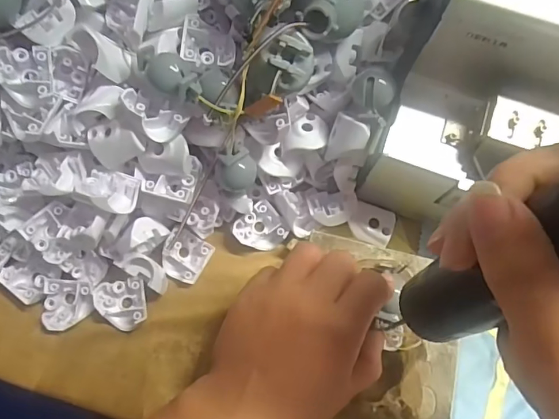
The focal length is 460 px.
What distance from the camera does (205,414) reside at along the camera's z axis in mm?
215

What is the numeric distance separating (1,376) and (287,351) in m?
0.196

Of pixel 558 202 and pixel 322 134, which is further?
pixel 322 134

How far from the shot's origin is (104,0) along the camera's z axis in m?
0.270

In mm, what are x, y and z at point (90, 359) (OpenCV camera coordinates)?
(-122, 97, 290)

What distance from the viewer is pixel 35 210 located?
0.276m

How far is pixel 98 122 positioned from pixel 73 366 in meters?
0.156

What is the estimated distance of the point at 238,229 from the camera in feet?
1.025

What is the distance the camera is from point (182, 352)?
298 mm

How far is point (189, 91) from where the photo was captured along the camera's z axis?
25.1cm

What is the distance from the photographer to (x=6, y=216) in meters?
0.279

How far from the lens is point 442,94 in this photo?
287 millimetres

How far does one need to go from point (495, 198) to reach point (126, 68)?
21.7 cm

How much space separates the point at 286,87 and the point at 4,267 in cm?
21.8

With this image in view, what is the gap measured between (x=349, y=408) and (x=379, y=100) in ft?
0.585

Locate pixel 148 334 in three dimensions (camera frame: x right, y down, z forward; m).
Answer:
(-0.086, 0.082, 0.298)

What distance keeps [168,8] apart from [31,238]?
161 millimetres

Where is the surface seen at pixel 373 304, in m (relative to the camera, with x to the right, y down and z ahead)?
(0.046, 0.047, 0.234)

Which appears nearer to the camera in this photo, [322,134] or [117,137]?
[117,137]

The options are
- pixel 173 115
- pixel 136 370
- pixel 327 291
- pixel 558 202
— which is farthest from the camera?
pixel 136 370

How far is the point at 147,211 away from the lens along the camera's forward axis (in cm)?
28.7

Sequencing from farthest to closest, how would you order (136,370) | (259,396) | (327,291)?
1. (136,370)
2. (327,291)
3. (259,396)

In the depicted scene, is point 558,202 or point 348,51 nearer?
point 558,202
